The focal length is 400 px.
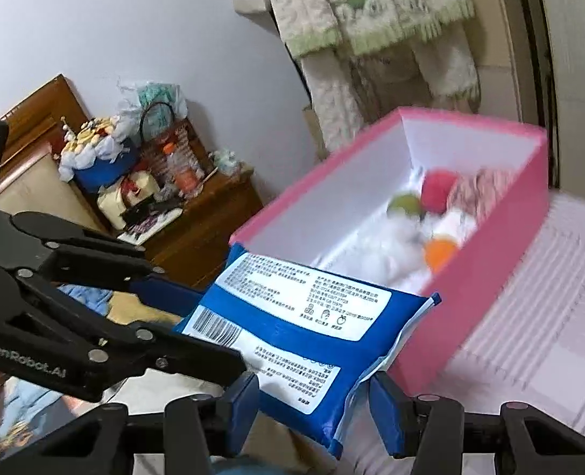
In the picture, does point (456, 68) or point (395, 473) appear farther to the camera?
point (456, 68)

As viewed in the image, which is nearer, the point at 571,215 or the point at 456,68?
the point at 571,215

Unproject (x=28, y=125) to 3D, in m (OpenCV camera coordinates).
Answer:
(-0.844, -0.391, 1.054)

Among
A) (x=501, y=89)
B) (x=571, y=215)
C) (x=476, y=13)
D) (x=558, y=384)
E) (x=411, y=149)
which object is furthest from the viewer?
(x=501, y=89)

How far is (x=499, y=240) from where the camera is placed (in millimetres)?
312

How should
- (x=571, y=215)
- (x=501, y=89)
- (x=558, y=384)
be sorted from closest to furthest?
(x=558, y=384), (x=571, y=215), (x=501, y=89)

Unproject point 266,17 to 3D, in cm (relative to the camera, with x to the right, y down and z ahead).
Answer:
(-11.0, -86.7, 140.3)

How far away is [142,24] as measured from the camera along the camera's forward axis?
3.875 ft

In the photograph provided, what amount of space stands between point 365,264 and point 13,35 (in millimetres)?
1330

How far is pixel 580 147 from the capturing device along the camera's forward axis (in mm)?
910

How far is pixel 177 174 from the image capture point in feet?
3.667

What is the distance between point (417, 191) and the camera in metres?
0.516

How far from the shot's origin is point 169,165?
1.108 m

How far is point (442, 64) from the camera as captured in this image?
1123mm

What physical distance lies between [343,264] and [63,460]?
40.9 cm

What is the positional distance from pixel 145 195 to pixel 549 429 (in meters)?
1.221

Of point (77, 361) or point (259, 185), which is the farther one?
point (259, 185)

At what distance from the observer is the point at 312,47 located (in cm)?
86.0

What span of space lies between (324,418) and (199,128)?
1416 mm

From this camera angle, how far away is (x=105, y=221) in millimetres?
1195

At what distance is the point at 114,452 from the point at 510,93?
137.8cm

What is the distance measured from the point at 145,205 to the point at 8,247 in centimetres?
105.0

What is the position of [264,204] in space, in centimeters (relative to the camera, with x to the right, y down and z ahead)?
(-11.6, -13.9, 166.8)
